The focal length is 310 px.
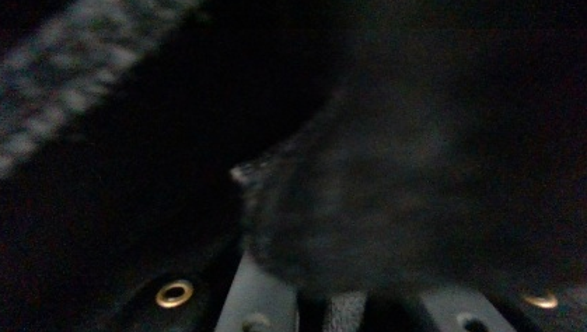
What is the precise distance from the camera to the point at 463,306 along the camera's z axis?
6.1 cm

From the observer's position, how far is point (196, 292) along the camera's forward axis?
6.4cm

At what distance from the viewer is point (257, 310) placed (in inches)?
2.39

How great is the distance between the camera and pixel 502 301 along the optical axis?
0.212ft

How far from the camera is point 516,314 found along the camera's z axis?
0.198 feet
